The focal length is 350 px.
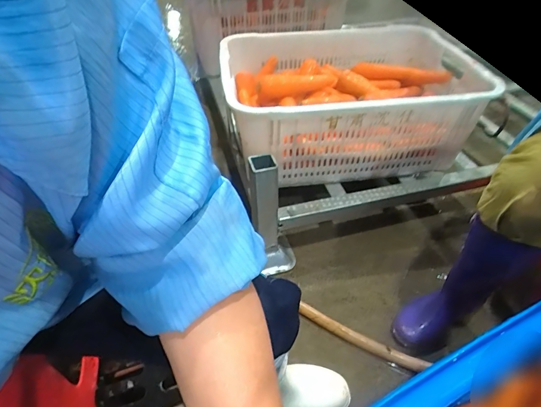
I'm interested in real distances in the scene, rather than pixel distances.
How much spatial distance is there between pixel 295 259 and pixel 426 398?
59.8 centimetres

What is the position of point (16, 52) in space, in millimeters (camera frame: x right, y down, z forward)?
(-93, -55, 129)

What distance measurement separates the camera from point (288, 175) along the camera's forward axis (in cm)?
82.5

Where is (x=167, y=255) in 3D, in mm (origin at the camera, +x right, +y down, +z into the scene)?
(-64, 32, 218)

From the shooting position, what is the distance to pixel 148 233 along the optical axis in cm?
19.6

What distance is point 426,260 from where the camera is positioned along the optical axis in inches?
35.18

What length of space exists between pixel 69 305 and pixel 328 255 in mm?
653

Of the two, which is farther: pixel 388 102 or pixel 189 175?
pixel 388 102

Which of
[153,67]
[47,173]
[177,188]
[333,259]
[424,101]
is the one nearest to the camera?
[47,173]

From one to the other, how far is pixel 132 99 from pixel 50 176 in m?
0.061

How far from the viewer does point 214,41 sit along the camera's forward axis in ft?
3.692

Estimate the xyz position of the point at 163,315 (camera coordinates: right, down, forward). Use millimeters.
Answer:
(-71, 74, 232)

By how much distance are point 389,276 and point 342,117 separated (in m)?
0.401

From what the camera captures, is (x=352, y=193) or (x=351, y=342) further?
(x=352, y=193)

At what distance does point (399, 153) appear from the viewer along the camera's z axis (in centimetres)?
82.4

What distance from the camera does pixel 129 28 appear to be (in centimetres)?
17.7

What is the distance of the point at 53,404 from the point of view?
1.625ft

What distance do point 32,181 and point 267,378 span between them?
186mm

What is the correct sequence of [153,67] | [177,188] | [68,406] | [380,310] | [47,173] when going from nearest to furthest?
[47,173] → [153,67] → [177,188] → [68,406] → [380,310]

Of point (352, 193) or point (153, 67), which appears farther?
point (352, 193)

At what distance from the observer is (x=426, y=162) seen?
34.68 inches

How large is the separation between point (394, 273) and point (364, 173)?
0.825ft

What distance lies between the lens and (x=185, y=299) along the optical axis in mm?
226
